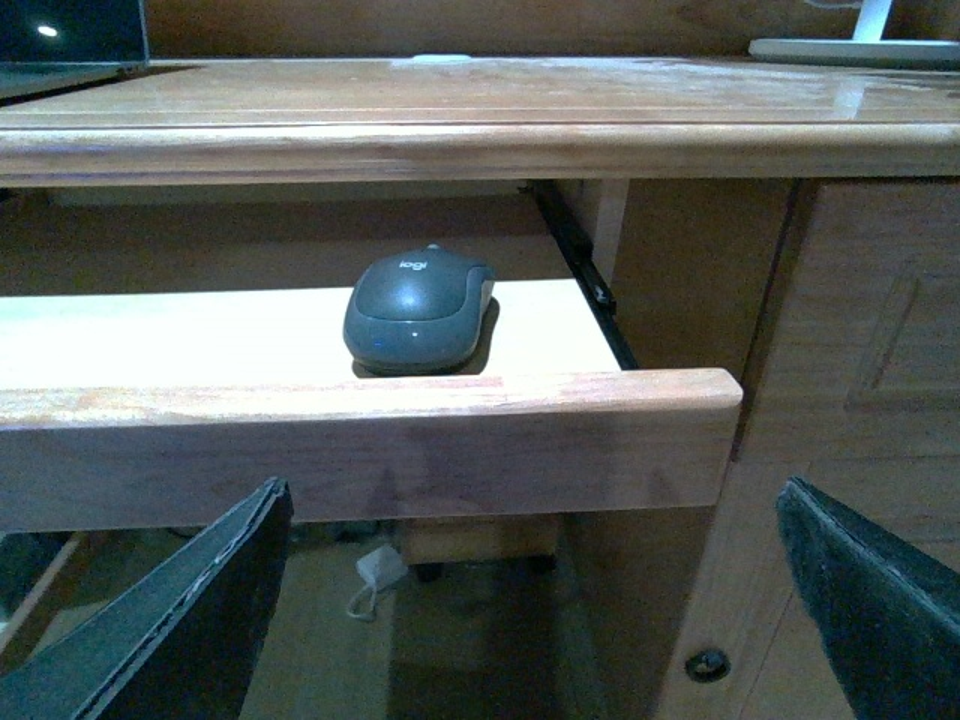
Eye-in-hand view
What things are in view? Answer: A wooden desk with a pull-out tray, a computer mouse, a white stand base, part of a dark screen, a small white object with a loop below, and two dark gripper fingers.
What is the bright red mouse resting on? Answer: The mouse is dark grey, not bright red, and it rests on the pale surface of the pull-out tray.
how far the mouse at <417, 308> from gripper fingers Answer: The gap is 0.144 m.
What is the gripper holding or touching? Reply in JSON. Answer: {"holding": null, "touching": null}
Distance of the pull-out wooden tray at <362, 407> from the gripper fingertips? Answer: The pull-out wooden tray at <362, 407> is 0.107 m away.
